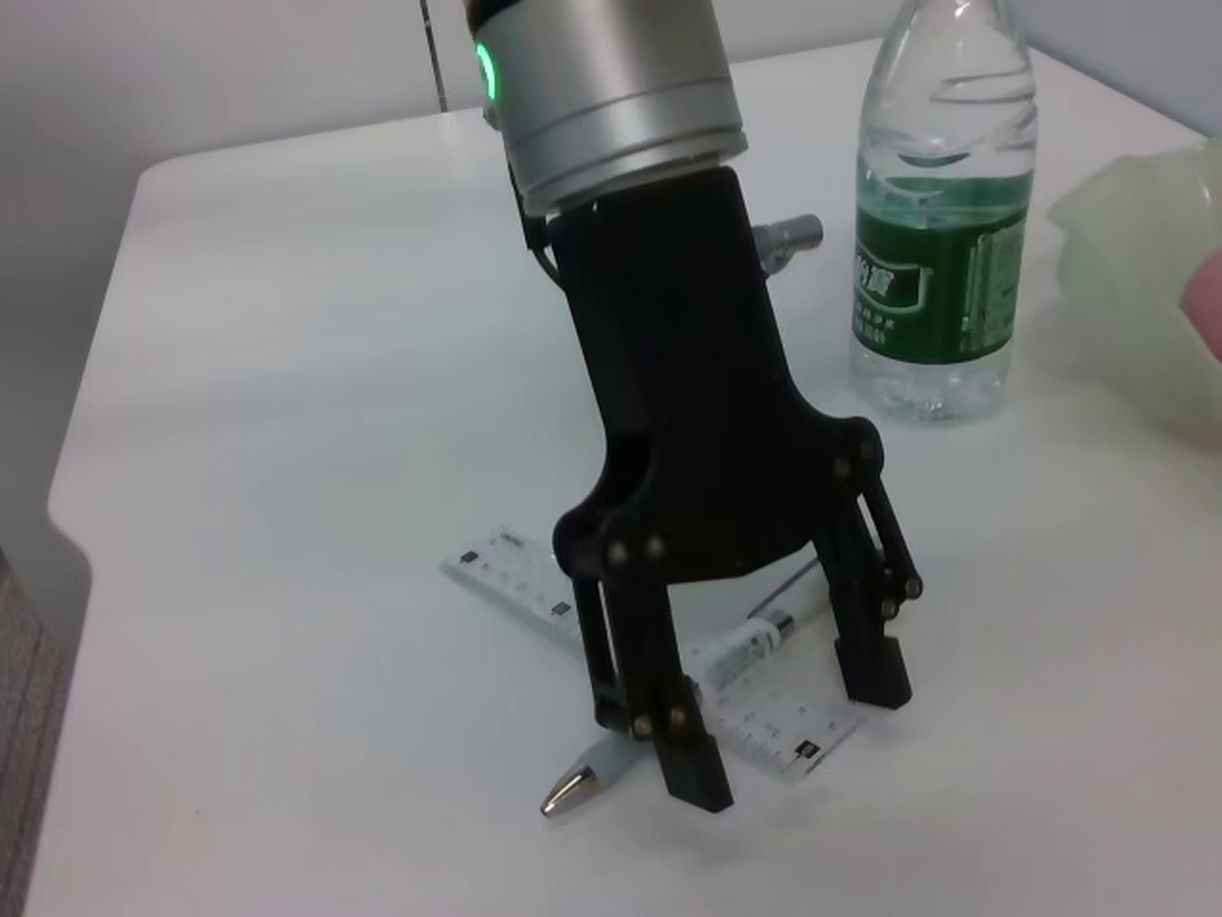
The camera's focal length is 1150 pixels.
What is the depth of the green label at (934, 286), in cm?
40.2
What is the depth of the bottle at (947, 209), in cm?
39.0
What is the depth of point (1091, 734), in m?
0.320
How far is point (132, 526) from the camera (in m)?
0.439
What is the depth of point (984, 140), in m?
0.381
